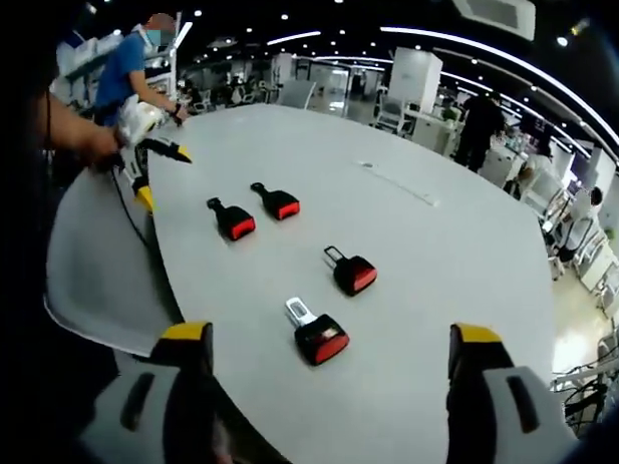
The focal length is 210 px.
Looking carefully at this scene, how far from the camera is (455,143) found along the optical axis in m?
2.46

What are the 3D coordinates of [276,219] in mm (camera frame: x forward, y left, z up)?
(410, 65, 24)

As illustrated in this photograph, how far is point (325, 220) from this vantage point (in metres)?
0.42

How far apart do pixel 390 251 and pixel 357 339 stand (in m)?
0.19

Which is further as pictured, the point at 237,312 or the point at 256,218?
the point at 256,218

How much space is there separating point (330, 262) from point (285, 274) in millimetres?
77

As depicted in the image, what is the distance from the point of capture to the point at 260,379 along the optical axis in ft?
0.64

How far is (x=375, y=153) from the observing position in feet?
2.64

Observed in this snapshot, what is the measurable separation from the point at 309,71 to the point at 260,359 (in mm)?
6652

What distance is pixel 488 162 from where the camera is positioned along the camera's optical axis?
1.90m

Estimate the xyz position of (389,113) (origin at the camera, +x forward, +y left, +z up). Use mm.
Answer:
(2725, -1211, 1831)

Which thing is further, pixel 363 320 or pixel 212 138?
pixel 212 138

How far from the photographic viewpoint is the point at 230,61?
4107 millimetres

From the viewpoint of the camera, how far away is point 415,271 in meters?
0.34

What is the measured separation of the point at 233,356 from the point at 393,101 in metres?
3.49

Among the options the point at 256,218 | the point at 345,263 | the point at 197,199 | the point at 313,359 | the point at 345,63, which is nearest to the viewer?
the point at 313,359

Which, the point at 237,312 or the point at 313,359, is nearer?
the point at 313,359

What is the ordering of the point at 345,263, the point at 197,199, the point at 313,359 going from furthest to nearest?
1. the point at 197,199
2. the point at 345,263
3. the point at 313,359

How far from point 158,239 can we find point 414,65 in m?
5.08

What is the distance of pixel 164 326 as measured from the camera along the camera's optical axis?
0.23 m

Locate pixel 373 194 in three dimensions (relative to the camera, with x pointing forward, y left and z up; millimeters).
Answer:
(528, -166, 97)

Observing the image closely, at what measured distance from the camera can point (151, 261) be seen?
0.31 metres

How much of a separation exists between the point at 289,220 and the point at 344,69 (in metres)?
6.54
